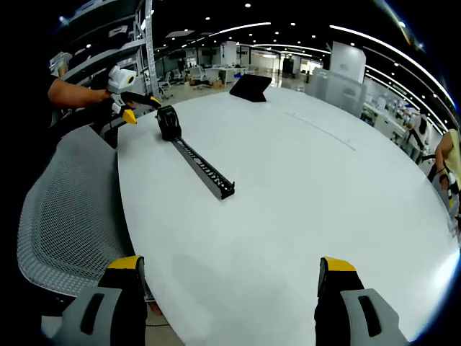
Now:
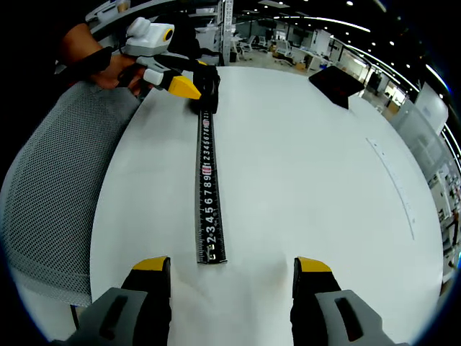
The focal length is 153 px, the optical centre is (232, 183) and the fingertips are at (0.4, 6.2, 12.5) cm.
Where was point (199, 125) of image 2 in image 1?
[176, 146]
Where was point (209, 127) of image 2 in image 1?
[184, 145]
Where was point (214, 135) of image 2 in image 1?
[192, 150]
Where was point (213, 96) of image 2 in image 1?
[177, 127]
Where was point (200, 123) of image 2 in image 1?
[176, 144]
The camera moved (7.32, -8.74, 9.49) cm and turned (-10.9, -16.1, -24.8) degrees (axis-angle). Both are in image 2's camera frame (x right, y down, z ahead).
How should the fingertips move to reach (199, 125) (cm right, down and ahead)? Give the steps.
In image 1: (176, 146)
Lens distortion: small
Without the rotation = (176, 146) rotated by (10.9, 16.1, 24.8) degrees = (245, 105)
Shift in x = 245 - 199 = 46 px
Pixels from centre = 245 - 232 = 13 px
Depth = (focal length * move right - pixels from centre * move ahead) / shift = (153 * 7.32 - 13 * 9.49) / 46 = (1119.96 - 123.37) / 46 = 996.59 / 46 = 21.7 cm
Right of the camera: about -5.0 cm
Down from the camera: about -8.7 cm
From the fingertips = (right, down, depth) - fingertips = (-5.0, -8.7, 21.7) - (0.4, 6.2, 12.5) = (-5.4, -14.9, 9.2) cm
Would closing now pinch that exact spot? no
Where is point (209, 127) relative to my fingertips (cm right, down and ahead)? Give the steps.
In image 1: (184, 145)
Lens distortion: small
Without the rotation = (184, 145) rotated by (10.9, 16.1, 24.8) degrees = (253, 106)
Shift in x = 253 - 209 = 44 px
Pixels from centre = 253 - 232 = 21 px
Depth = (focal length * move right - pixels from centre * move ahead) / shift = (153 * 7.32 - 21 * 9.49) / 44 = (1119.96 - 199.29) / 44 = 920.67 / 44 = 20.9 cm
Right of the camera: about -3.3 cm
Down from the camera: about -8.1 cm
From the fingertips = (right, down, depth) - fingertips = (-3.3, -8.1, 20.9) - (0.4, 6.2, 12.5) = (-3.7, -14.3, 8.4) cm
Would closing now pinch that exact spot? no
